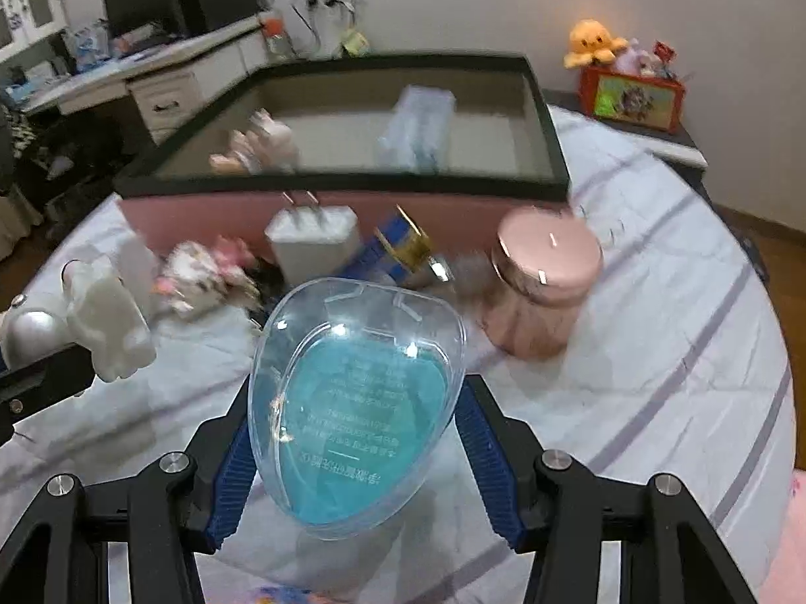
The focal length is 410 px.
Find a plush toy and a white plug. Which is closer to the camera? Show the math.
Plush toy: pixel (258, 145), depth ≈ 27.1 cm
White plug: pixel (314, 240), depth ≈ 18.0 cm
Comparison: 18.0 < 27.1
Closer to the camera: white plug
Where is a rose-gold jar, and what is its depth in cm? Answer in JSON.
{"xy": [541, 286], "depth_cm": 14.1}
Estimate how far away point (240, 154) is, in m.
0.266
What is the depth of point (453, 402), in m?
0.111
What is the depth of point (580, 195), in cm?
24.1
